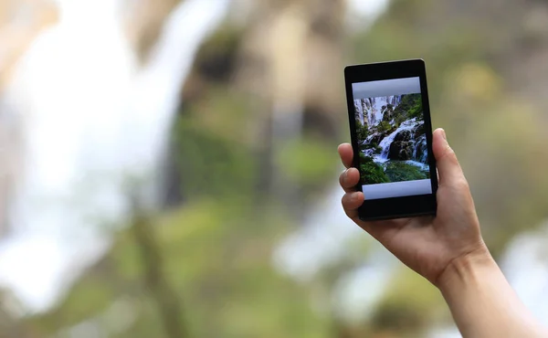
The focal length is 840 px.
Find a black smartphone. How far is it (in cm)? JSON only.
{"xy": [392, 138], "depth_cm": 74.3}
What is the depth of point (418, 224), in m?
0.71
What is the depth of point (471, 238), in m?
0.68
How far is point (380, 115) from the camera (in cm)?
74.4
